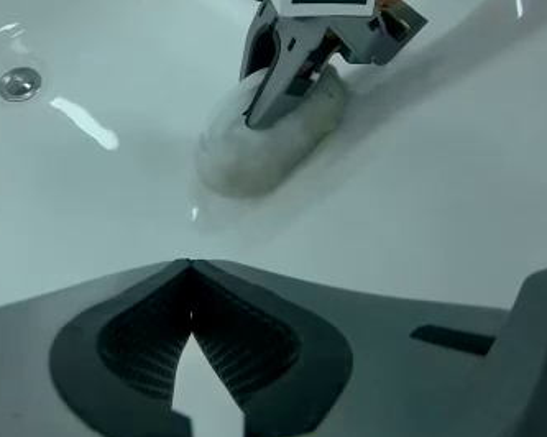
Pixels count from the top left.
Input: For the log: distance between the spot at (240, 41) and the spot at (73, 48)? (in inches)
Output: Approximately 13.2 inches.
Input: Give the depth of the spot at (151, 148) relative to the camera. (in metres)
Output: Approximately 0.278 metres.
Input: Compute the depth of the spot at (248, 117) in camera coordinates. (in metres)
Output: Approximately 0.216 metres.
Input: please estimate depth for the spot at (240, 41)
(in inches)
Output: Approximately 16.9 inches.
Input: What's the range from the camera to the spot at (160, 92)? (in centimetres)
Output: Approximately 30.2 centimetres.
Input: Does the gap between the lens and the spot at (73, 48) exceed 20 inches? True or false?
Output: False.
